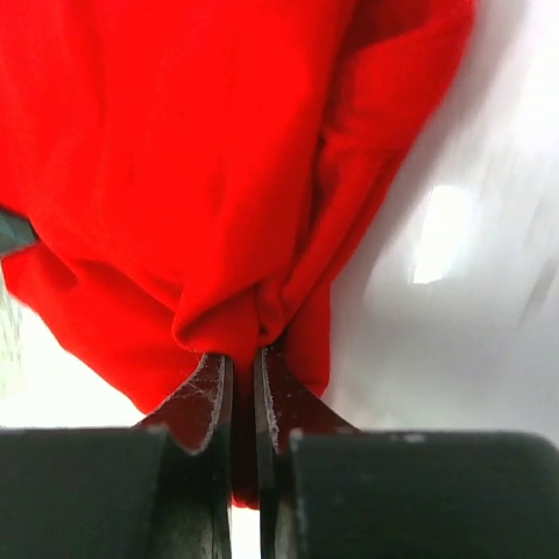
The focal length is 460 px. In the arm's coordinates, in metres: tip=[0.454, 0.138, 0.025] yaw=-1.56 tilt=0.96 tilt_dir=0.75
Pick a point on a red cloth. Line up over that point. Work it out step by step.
Red cloth: pixel (199, 154)
Where the gripper would land: (246, 344)
Error right in the picture ~ -0.018 m
Error up in the picture ~ 0.061 m
Picture right, in the arm's axes = (cos(yaw), sin(yaw)) = (cos(-1.56), sin(-1.56)) = (0.011, -1.000)
Picture up, in the arm's axes = (-sin(yaw), cos(yaw)) = (1.000, 0.011)
Move = error right * picture right + error up * picture up = -0.018 * (0.011, -1.000) + 0.061 * (1.000, 0.011) = (0.061, 0.019) m
Goal = tip + move = (0.454, 0.138) + (0.061, 0.019) = (0.515, 0.157) m
Length of the move = sqrt(0.061**2 + 0.019**2) = 0.064 m
Lined up to begin with (within 0.02 m)? 0.064 >= 0.02, so no
